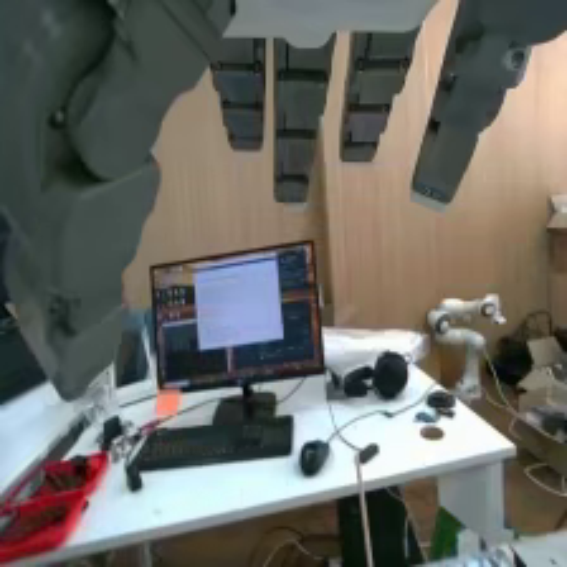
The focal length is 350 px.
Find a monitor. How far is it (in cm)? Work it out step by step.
Position in the image: (244, 320)
Opposite edges: (154, 341), (321, 327)
Span in pixels = √((321 − 154)² + (341 − 327)²) = 168 px
Physical span ≈ 54.0 cm
Depth = focal length × physical span / span in pixels = 350 × 54.0 / 168 = 112.5 cm
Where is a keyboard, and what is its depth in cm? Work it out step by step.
Position in the image: (269, 439)
Opposite edges: (141, 451), (292, 435)
Span in pixels = √((292 − 141)² + (451 − 435)²) = 152 px
Physical span ≈ 42.8 cm
Depth = focal length × physical span / span in pixels = 350 × 42.8 / 152 = 98.6 cm
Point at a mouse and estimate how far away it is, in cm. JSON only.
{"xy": [315, 456], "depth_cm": 81.7}
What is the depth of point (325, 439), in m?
0.935
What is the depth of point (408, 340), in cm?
123.6
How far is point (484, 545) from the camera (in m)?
0.834
